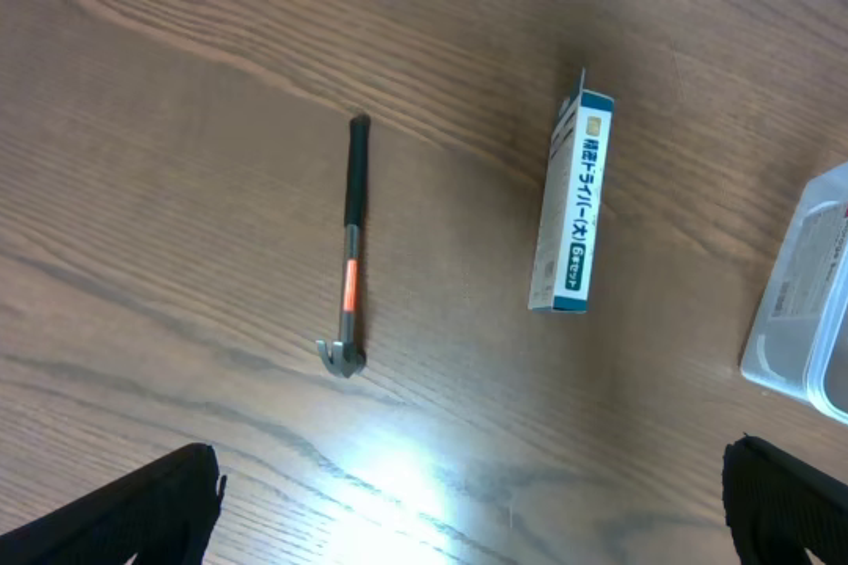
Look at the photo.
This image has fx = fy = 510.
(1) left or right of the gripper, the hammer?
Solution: Left.
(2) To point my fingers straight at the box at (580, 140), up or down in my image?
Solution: Up.
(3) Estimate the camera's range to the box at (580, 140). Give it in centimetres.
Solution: 30.5cm.
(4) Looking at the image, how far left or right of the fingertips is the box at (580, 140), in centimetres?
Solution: 6.4cm right.
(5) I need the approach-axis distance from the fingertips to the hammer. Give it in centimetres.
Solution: 19.9cm.
